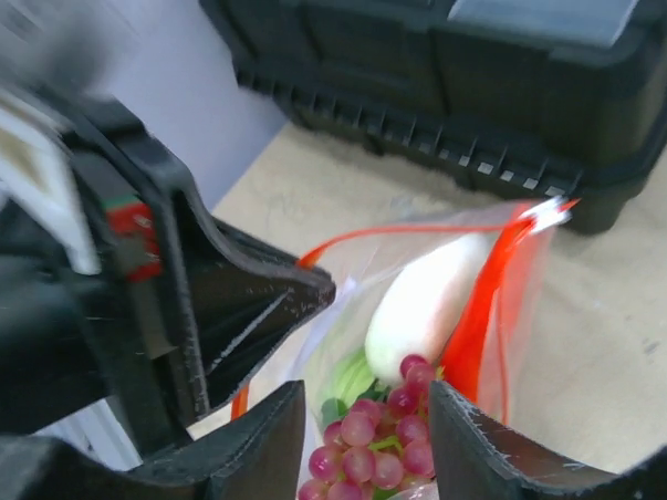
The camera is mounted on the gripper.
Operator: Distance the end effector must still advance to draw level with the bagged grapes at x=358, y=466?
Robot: About 0.033 m
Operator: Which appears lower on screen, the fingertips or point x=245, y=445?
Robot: Point x=245, y=445
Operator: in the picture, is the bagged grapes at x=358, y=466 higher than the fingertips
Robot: No
